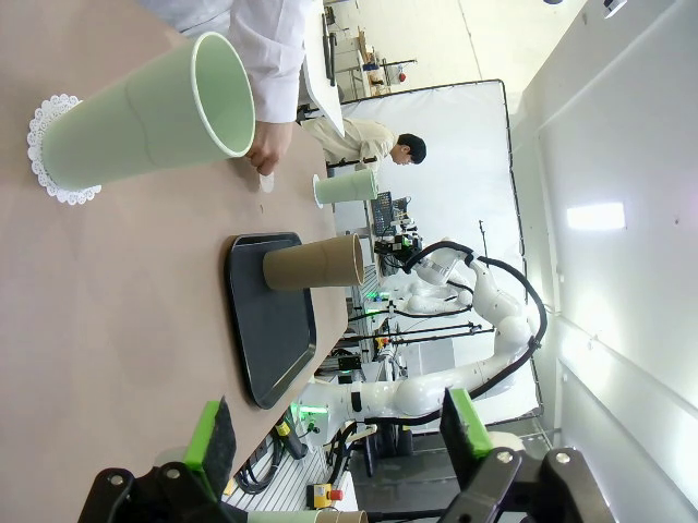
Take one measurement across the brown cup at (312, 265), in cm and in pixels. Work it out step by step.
Actual span ~ 6.9 cm
Opposite edges: (310, 243), (315, 286)
Span in the image = sqrt((315 - 310)**2 + (286 - 243)**2) = 43 px
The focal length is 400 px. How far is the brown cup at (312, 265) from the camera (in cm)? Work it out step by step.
Distance from the camera = focal length * actual span / span in the image = 400 * 6.9 / 43 = 64.2 cm
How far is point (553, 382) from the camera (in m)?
3.85
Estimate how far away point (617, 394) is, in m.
2.52
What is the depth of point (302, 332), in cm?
80.7
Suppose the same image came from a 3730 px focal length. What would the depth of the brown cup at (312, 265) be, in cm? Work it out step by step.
Distance from the camera = focal length * actual span / span in the image = 3730 * 6.9 / 43 = 598.5 cm
